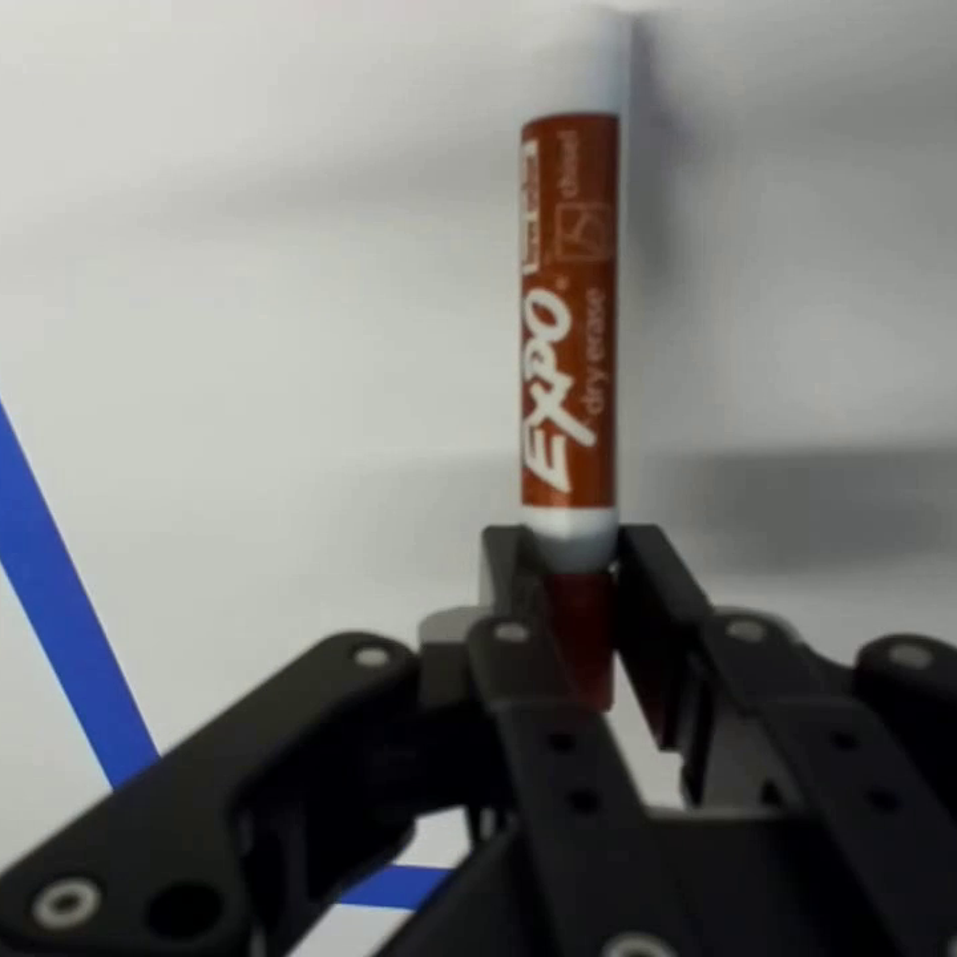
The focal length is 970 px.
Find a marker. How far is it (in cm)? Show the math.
Pixel: (576, 68)
Edge pixels: (520, 355), (614, 357)
Size in pixels = √((614 − 520)² + (357 − 355)²) = 94 px
Actual size ≈ 1.6 cm
Depth = focal length × actual size ÷ size in pixels = 970 × 1.6 ÷ 94 = 16.5 cm
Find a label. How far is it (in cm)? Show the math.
Pixel: (570, 144)
Edge pixels: (569, 114), (569, 507)
Size in pixels = 507 − 114 = 393 px
Actual size ≈ 6.3 cm
Depth = focal length × actual size ÷ size in pixels = 970 × 6.3 ÷ 393 = 15.5 cm
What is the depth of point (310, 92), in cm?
18.3
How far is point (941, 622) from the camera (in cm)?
21.8
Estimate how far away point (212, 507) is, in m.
0.246
